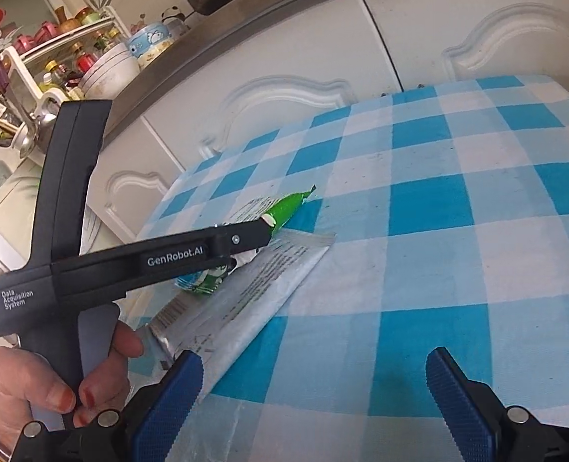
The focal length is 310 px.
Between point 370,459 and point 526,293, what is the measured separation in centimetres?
10.7

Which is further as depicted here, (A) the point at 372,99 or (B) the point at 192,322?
(A) the point at 372,99

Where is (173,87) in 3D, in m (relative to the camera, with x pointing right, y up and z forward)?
(-0.185, 0.239, 0.444)

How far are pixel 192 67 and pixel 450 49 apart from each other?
0.36m

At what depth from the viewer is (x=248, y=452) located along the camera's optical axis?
0.13 meters

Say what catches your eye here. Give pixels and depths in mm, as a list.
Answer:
- green packet (285, 209): 230 mm
- white wrapper (255, 299): 181 mm

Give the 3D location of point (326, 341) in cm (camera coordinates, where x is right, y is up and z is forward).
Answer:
(2.2, -5.8, 15.4)

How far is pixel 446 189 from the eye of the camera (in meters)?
0.19

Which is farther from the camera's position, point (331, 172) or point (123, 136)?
point (123, 136)

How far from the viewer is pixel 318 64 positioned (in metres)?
0.37

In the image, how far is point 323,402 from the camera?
0.423ft

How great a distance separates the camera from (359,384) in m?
0.13

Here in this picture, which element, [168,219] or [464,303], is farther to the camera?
[168,219]

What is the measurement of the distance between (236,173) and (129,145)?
31.7 cm

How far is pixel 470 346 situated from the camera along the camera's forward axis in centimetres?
11.2

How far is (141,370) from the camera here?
0.21m

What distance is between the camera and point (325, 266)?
0.19 m

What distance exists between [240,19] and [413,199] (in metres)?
0.32
